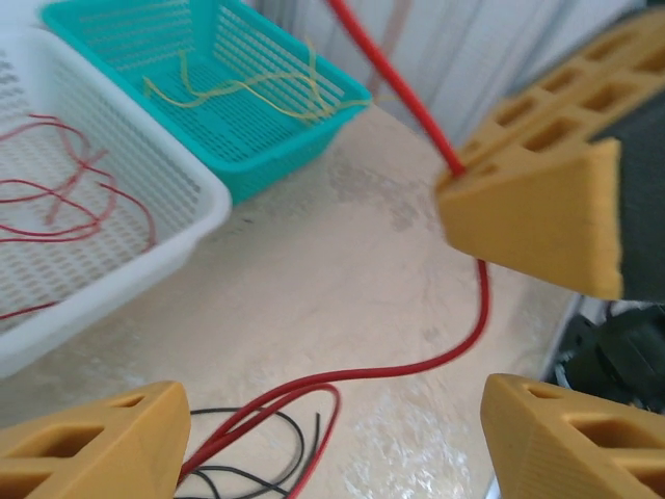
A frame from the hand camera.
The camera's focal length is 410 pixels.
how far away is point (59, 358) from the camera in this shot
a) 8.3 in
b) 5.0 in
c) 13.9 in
c
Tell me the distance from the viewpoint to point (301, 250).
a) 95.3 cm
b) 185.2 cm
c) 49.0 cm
c
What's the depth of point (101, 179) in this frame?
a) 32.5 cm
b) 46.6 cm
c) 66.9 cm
b
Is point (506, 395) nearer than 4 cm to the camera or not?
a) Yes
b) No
b
